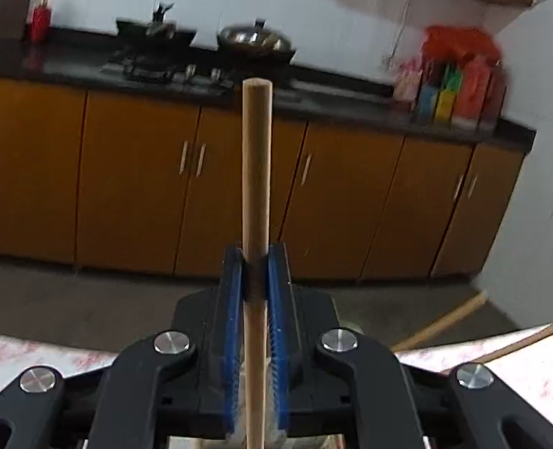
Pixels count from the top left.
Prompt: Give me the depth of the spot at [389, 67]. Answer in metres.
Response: 2.03 meters or so.

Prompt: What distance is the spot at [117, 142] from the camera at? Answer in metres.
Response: About 1.32 meters from the camera.

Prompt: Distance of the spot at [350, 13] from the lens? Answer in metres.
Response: 1.86 meters, roughly.

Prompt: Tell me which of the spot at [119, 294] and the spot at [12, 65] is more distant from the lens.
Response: The spot at [119, 294] is further away.

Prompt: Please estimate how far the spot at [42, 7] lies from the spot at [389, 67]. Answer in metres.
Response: Close to 1.65 meters.

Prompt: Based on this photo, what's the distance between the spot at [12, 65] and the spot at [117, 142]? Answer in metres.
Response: About 0.44 meters, straight-line.

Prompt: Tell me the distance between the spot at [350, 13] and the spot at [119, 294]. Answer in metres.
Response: That's roughly 1.59 meters.

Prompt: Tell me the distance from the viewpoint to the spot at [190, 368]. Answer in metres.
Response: Close to 0.08 meters.

